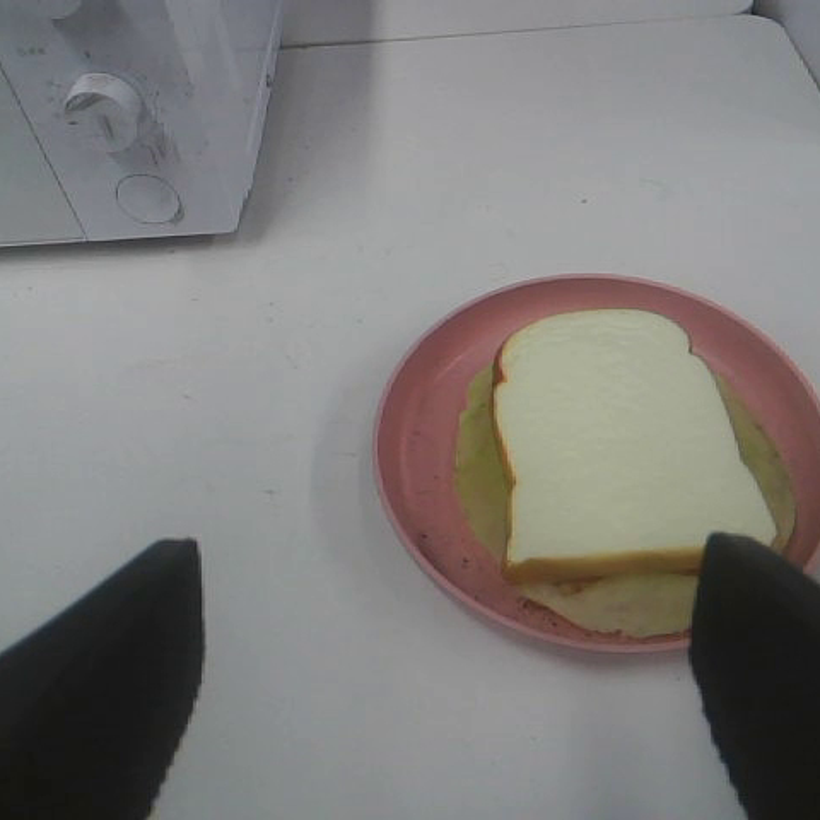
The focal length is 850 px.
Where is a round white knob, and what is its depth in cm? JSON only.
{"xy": [103, 106], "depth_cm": 43.6}
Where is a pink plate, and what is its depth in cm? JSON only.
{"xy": [426, 392], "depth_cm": 43.9}
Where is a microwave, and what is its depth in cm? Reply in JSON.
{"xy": [65, 120], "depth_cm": 46.1}
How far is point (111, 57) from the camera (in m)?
0.43
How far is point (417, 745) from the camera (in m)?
0.34
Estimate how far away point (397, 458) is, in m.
0.42
